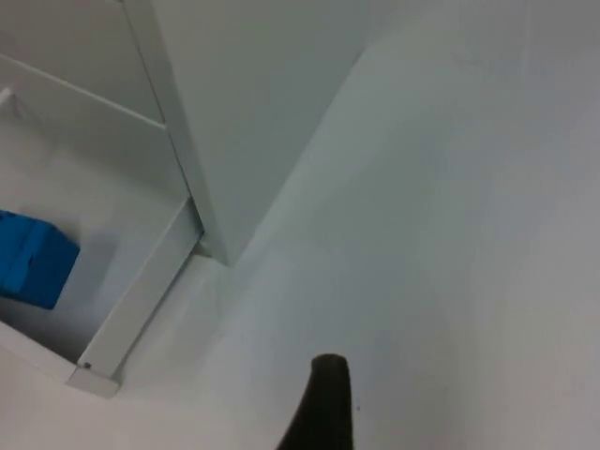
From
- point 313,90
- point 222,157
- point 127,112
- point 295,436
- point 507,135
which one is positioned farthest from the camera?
point 507,135

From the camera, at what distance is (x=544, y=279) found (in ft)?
1.427

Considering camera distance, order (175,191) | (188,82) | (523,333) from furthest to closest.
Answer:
(523,333) > (175,191) > (188,82)

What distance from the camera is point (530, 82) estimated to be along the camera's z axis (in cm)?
52.4

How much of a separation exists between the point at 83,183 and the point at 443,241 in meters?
0.294

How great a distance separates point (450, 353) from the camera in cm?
41.0

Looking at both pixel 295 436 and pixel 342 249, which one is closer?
pixel 295 436

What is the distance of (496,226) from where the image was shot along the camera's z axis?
17.99 inches

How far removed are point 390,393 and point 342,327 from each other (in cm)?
5.7

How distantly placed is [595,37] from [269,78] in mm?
369

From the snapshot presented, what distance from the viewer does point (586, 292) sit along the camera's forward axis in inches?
16.90

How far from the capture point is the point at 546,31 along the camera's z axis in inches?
21.77

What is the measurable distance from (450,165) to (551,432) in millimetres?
220

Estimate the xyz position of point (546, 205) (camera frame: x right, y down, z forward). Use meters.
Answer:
(0.199, -0.029, 0.464)

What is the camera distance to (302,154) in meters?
0.492

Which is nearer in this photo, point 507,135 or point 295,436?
point 295,436

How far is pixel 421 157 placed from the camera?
48.9 centimetres

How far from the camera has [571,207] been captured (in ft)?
1.519

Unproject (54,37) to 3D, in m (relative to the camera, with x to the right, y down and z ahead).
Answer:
(-0.117, -0.098, 0.277)

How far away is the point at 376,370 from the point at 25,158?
0.327 meters

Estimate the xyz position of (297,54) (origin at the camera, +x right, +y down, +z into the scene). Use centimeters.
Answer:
(-0.1, -12.5, 38.5)

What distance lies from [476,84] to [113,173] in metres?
0.328
